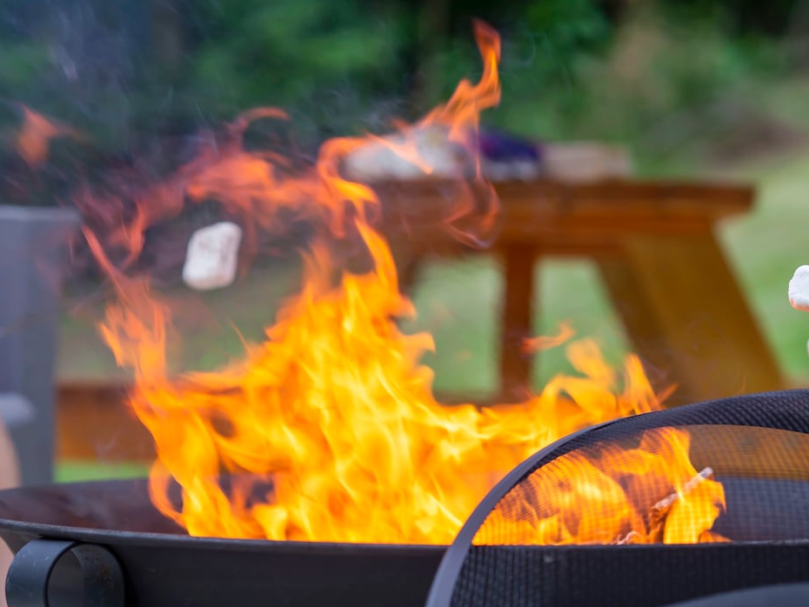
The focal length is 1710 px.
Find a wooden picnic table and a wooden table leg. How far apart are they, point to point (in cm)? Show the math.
Wooden picnic table: at (584, 225), depth: about 278.2 cm
Wooden table leg: at (689, 318), depth: about 271.9 cm
Difference in the image plane: about 22.4 cm
Depth difference = 278.2 - 271.9 = 6.3 cm
Total distance = sqrt(difference in the image plane^2 + depth difference^2) = sqrt(22.4^2 + 6.3^2) = 23.3 cm
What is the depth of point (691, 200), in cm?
263.2
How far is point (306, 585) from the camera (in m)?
1.488
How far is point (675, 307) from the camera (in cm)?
274.6
